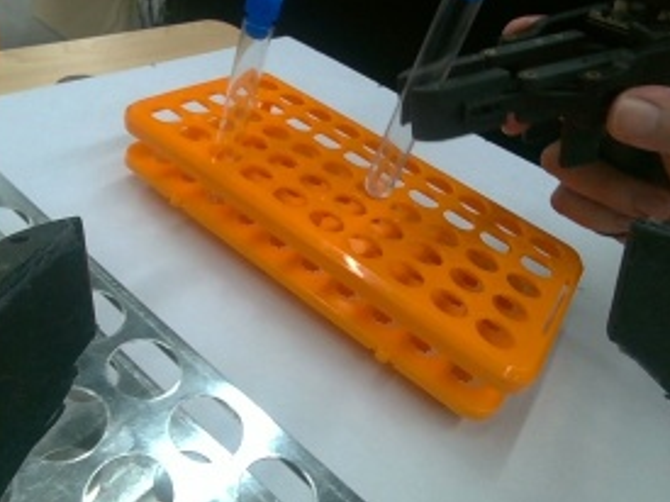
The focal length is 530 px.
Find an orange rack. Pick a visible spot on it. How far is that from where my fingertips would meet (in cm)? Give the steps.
Where the fingertips would meet: at (341, 235), depth ≈ 11.2 cm
Orange rack: at (430, 271), depth ≈ 24.3 cm
Ahead = object depth - fingertip depth = 24.3 - 11.2 = 13.1 cm
Right of the fingertips ≈ 5.2 cm
Down from the fingertips ≈ 1.9 cm
Straight-line distance = √(ahead² + right² + down²) = √(13.1² + 5.2² + 1.9²) = 14.2 cm
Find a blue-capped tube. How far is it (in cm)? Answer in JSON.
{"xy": [264, 1], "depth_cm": 23.6}
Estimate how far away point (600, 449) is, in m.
0.252
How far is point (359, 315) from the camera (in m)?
0.253
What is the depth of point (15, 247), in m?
0.077
